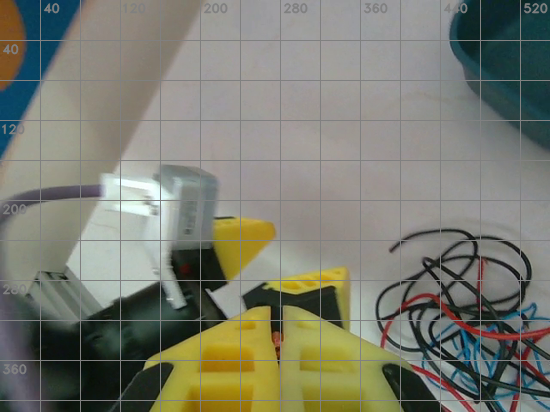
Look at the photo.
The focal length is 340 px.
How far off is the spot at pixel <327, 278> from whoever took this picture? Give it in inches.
7.9
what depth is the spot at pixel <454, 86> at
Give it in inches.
12.7
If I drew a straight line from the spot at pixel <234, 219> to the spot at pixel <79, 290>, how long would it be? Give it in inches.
15.1
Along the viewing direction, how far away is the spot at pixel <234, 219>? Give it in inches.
11.6
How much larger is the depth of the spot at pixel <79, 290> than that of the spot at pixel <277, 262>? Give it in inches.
6.5
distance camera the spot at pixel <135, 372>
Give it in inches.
7.3
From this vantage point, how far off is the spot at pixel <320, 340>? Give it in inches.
2.9
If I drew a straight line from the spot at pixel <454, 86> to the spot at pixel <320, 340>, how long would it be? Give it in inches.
13.0
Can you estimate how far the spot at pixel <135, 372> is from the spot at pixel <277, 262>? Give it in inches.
7.9
